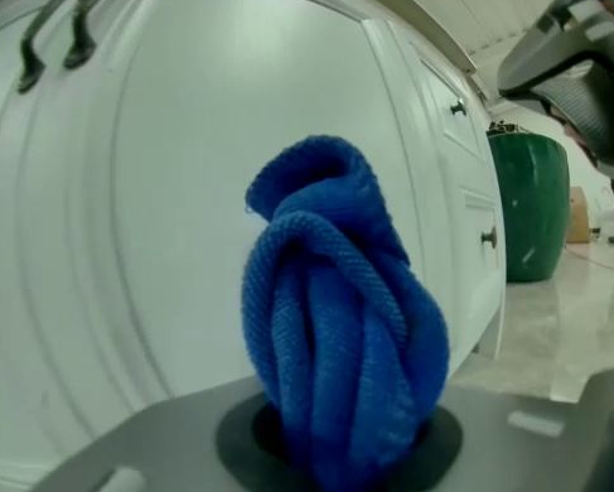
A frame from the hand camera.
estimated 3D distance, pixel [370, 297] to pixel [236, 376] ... 8 centimetres
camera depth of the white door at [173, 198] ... 7 centimetres
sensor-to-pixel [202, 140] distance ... 8 centimetres
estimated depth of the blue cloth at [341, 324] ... 6 centimetres
